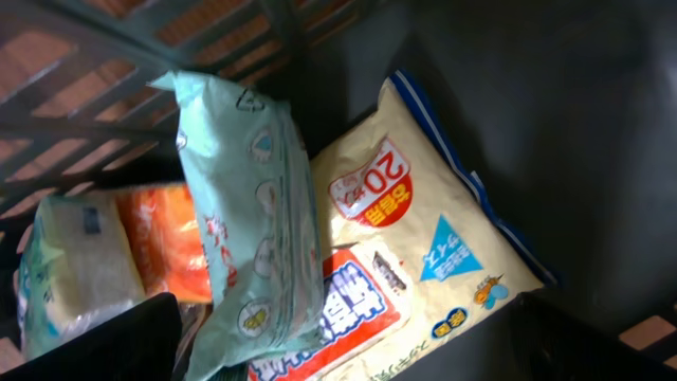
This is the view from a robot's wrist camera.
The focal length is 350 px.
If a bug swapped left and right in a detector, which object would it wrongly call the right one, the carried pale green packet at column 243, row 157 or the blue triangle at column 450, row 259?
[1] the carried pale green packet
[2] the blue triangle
[1] the carried pale green packet
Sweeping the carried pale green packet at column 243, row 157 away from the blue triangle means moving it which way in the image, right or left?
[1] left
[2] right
[1] left
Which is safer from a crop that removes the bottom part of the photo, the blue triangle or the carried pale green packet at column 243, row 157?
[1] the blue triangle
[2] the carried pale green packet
[2] the carried pale green packet
